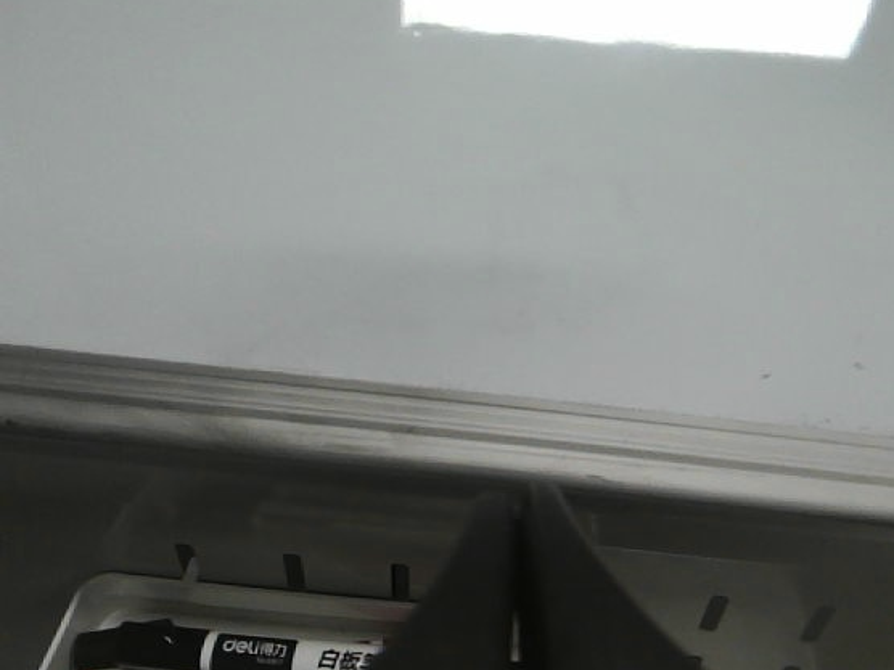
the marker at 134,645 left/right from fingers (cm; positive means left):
13.9
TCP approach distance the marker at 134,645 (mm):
133
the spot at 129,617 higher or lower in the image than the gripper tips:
lower
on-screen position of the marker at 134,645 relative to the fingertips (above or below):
below
